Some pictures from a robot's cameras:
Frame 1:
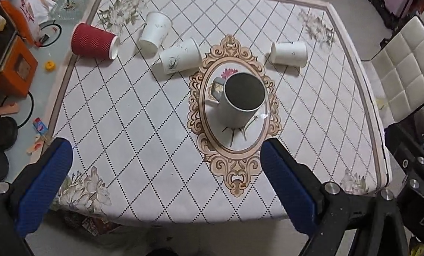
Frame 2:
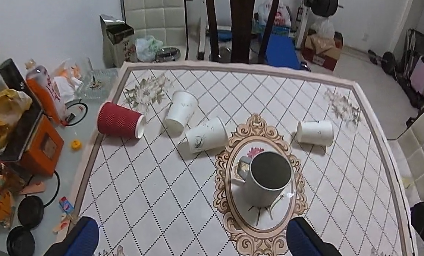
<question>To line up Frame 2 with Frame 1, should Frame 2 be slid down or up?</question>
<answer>up</answer>
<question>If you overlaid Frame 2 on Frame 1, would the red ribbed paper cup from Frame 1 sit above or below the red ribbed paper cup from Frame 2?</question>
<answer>above</answer>
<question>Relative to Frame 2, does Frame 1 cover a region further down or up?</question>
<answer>down</answer>
